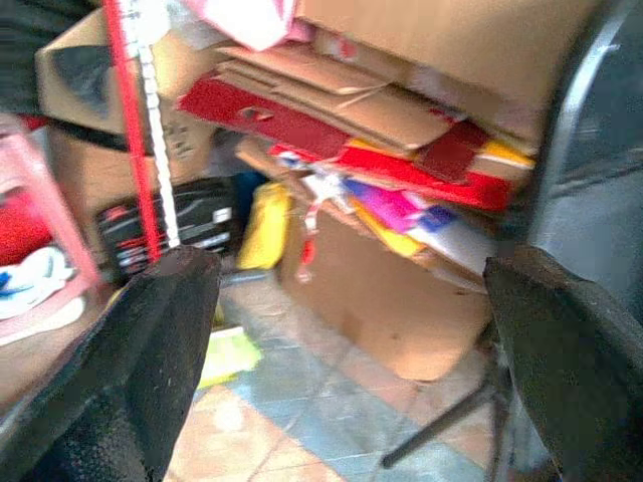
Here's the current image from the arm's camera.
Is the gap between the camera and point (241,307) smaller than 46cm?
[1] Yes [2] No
2
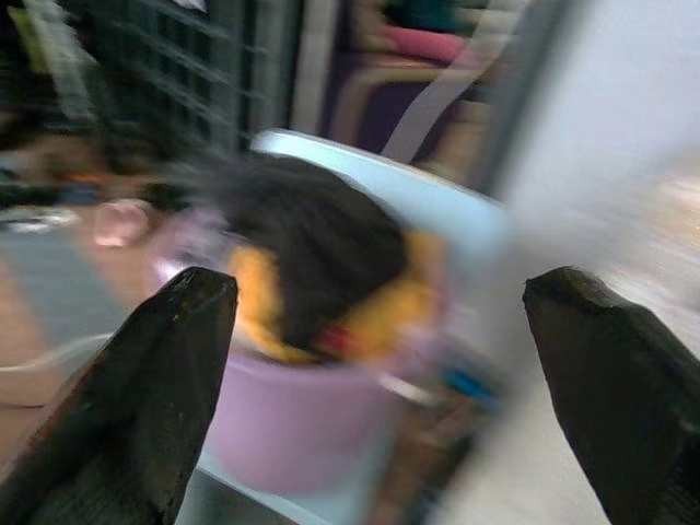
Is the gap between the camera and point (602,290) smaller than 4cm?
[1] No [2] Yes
1
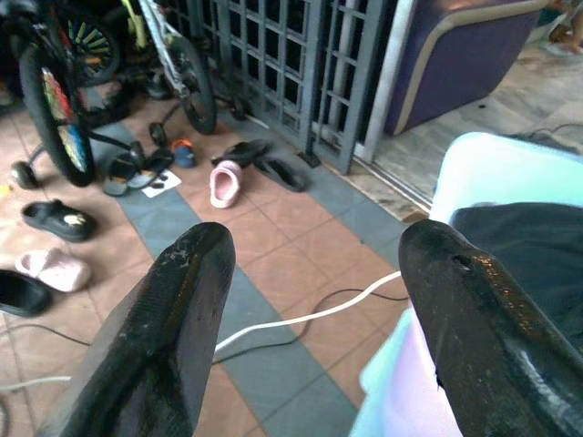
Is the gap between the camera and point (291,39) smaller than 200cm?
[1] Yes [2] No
1
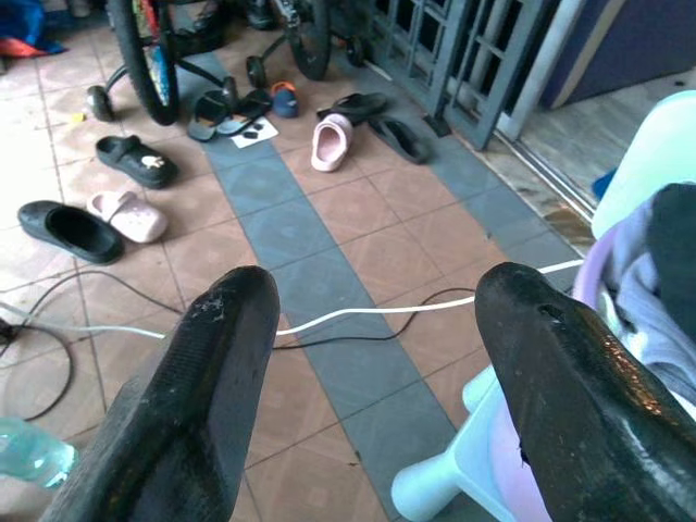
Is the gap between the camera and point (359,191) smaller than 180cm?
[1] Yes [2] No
1
